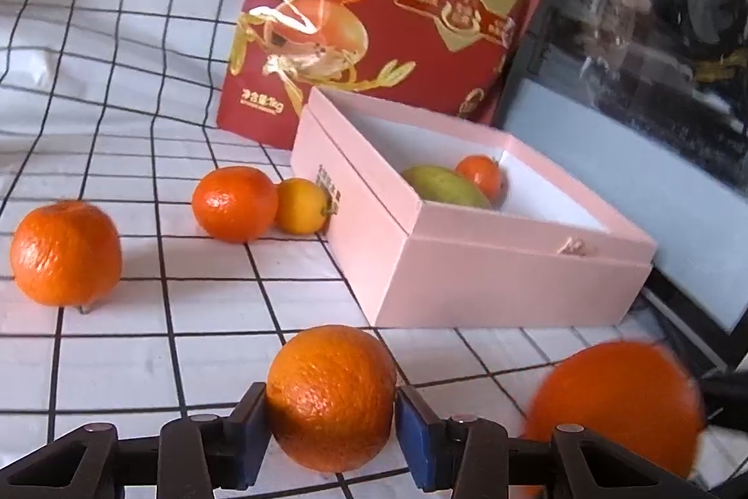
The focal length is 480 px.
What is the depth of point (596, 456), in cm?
7.7
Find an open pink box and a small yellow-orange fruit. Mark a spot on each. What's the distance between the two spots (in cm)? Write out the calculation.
Open pink box: at (498, 267), depth ~ 22.4 cm
Small yellow-orange fruit: at (303, 205), depth ~ 27.1 cm
Difference in the image plane ~ 10.4 cm
Depth difference = 27.1 - 22.4 = 4.7 cm
Total distance = sqrt(difference in the image plane**2 + depth difference**2) = sqrt(10.4**2 + 4.7**2) = 11.4 cm
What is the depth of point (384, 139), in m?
0.38
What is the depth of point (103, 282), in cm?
17.4
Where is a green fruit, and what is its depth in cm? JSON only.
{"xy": [444, 185], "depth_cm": 26.0}
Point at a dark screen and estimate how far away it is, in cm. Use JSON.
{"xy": [686, 67], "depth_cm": 30.3}
